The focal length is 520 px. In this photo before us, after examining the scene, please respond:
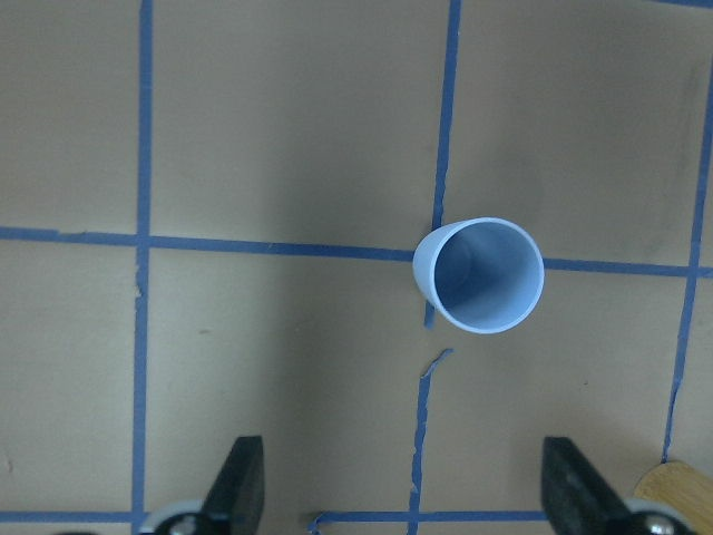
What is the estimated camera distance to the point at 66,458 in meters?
0.43

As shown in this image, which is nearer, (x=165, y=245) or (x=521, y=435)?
(x=165, y=245)

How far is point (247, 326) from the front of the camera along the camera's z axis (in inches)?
16.97

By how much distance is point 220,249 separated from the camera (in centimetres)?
42.2

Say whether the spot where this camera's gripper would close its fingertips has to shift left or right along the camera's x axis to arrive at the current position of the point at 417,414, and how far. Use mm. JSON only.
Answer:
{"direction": "right", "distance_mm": 39}

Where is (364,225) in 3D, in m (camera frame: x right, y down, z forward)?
(0.005, -0.037, 0.433)

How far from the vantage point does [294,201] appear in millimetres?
424

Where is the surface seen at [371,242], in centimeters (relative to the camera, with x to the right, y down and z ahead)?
(1.0, -2.3, 43.6)

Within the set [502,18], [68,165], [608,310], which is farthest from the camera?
[608,310]

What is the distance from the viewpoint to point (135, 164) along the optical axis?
0.41 meters

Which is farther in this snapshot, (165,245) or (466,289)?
(466,289)

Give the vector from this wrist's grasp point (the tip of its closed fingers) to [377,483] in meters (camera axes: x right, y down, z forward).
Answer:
(0.003, 0.132, 0.299)

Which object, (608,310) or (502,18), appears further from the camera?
(608,310)

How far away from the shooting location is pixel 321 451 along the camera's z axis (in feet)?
1.48

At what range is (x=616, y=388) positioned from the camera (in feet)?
1.56

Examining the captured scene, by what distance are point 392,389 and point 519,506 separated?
0.549ft

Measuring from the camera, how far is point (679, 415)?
48.7cm

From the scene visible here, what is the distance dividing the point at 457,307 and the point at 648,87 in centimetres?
25.8

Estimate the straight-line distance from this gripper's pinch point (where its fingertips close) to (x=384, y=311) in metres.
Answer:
0.28

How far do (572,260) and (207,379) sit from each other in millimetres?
332

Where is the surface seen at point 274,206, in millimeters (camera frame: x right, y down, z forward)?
(-69, -51, 423)

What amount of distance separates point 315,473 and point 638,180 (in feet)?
1.26

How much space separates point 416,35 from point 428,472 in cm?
37.6

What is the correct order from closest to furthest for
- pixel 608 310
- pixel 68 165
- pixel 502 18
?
pixel 68 165 < pixel 502 18 < pixel 608 310

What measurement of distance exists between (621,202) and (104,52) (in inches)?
17.53

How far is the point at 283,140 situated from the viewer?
0.42 metres

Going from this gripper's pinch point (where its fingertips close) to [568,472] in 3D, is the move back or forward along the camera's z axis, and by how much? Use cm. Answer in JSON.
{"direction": "back", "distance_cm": 3.2}
